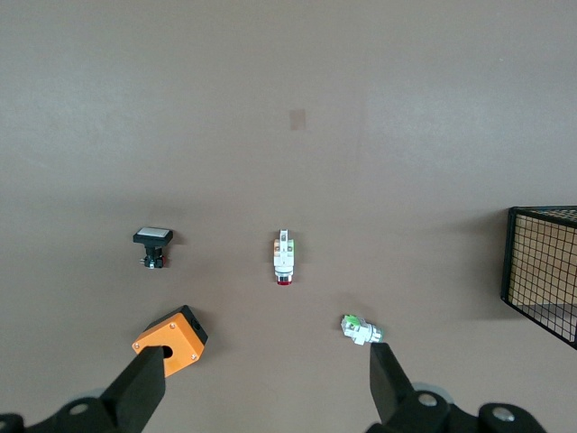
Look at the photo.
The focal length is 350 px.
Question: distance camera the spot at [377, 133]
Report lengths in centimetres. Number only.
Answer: 52.7

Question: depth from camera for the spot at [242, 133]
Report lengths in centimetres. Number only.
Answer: 52.5

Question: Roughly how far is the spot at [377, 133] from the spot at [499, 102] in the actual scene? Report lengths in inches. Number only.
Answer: 7.4

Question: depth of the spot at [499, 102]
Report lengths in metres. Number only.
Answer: 0.521

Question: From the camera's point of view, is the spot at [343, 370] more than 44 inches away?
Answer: no

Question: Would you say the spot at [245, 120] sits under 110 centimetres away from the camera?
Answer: yes

